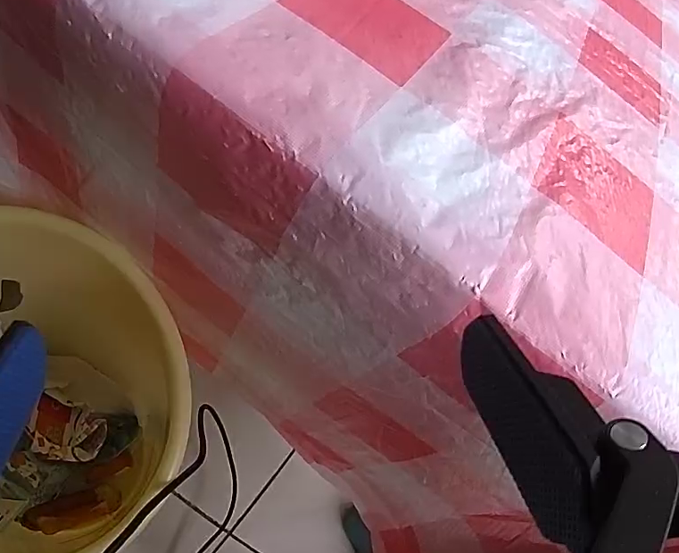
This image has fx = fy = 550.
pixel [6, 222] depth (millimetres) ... 280
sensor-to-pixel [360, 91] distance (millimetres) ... 173
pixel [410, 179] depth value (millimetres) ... 162
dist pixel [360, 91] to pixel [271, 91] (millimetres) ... 31
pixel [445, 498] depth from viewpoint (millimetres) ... 277
